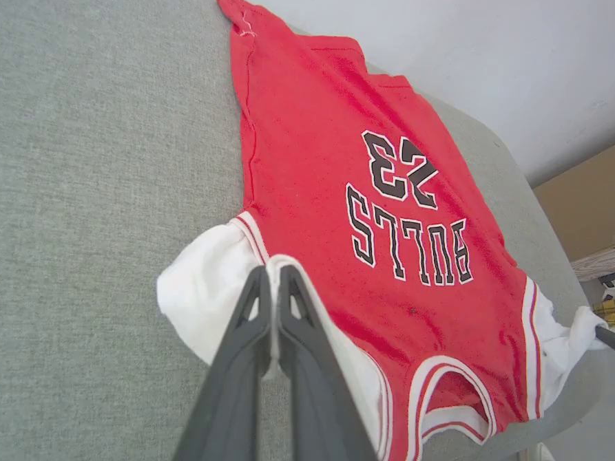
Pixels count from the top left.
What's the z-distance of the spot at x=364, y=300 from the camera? From the viewpoint of this photo, the spot at x=364, y=300 is 9.8 in away.
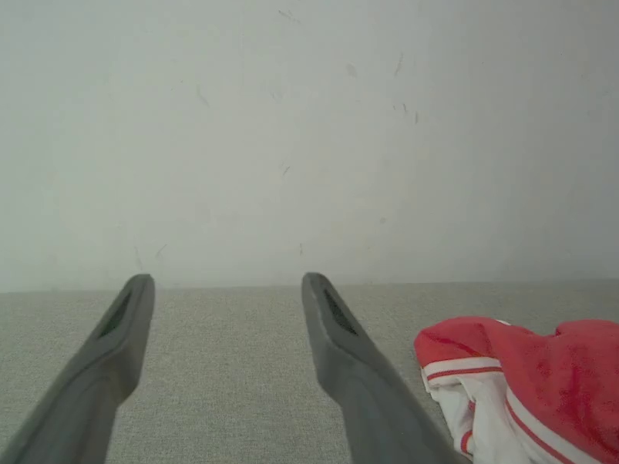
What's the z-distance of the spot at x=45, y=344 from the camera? From the viewpoint of this photo, the spot at x=45, y=344 is 13.2 in away.
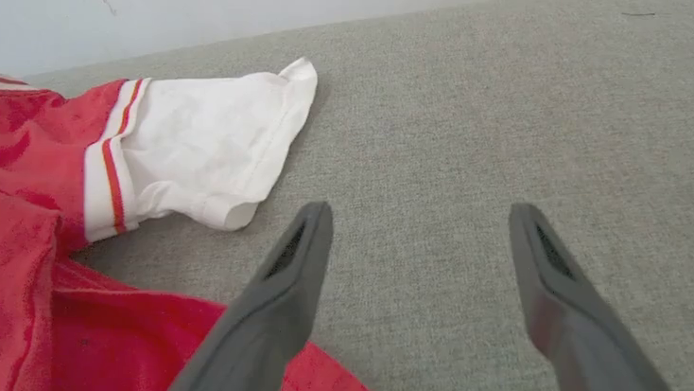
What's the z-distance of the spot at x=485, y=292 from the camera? From the viewpoint of this photo, the spot at x=485, y=292 is 6.6 in away.
